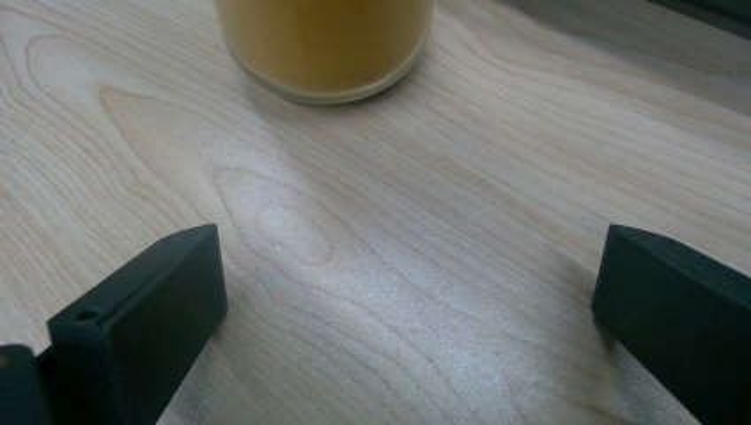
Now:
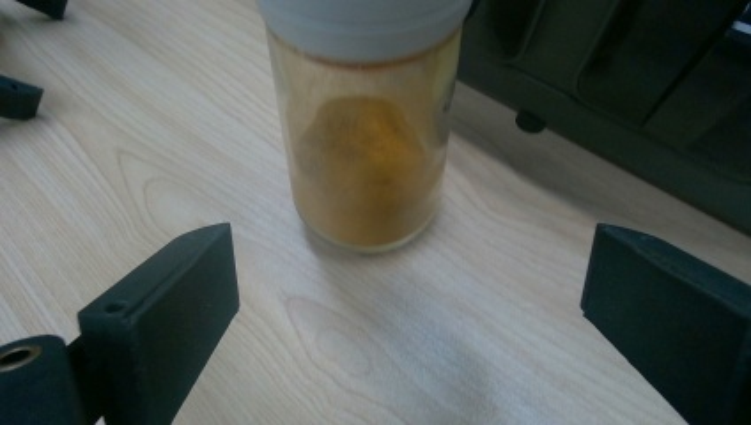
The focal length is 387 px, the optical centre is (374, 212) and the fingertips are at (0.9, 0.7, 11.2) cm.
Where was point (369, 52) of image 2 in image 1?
out of view
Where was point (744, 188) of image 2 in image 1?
out of view
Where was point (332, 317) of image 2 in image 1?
[279, 191]
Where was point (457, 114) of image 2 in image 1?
out of view
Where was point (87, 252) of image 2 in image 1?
out of view
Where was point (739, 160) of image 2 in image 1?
out of view
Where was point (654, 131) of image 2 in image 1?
out of view
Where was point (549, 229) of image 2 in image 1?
[579, 79]
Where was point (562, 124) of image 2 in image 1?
out of view
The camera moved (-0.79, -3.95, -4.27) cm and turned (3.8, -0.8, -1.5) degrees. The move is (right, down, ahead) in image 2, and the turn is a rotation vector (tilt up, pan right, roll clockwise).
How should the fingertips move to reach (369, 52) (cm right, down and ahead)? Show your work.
Match in image 1: out of view, so can't triangulate
Estimated depth ≈ 8.9 cm
Right of the camera = (x − centre x) × depth / focal length = (369 − 374) × 8.9 / 387 = -0.1 cm
Down from the camera = (y − centre y) × depth / focal length = (52 − 212) × 8.9 / 387 = -3.7 cm
From the fingertips = (right, down, depth) − fingertips = (-0.1, -3.7, 8.9) − (0.9, 0.7, 11.2) = (-1.0, -4.4, -2.3) cm
Would the fingertips close on that exact spot? no
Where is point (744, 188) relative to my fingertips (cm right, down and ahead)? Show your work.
Match in image 1: out of view, so can't triangulate
Estimated depth ≈ 13.8 cm
Right of the camera = (x − centre x) × depth / focal length = (744 − 374) × 13.8 / 387 = 13.2 cm
Down from the camera = (y − centre y) × depth / focal length = (188 − 212) × 13.8 / 387 = -0.9 cm
From the fingertips = (right, down, depth) − fingertips = (13.2, -0.9, 13.8) − (0.9, 0.7, 11.2) = (12.3, -1.6, 2.6) cm
Would the fingertips close on that exact spot? no
